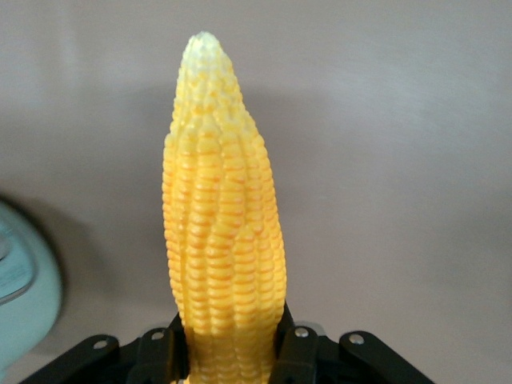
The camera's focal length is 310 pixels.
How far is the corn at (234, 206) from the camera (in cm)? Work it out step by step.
Real size ≈ 4.3 cm
Edge pixels: (164, 215), (275, 202)
Size in the image = sqrt((275 - 164)^2 + (215 - 202)^2) = 112 px
Depth = focal length * real size / size in the image = 310 * 4.3 / 112 = 11.9 cm
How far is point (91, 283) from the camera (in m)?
0.424
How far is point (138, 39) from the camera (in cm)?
32.2
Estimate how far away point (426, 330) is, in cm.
36.1
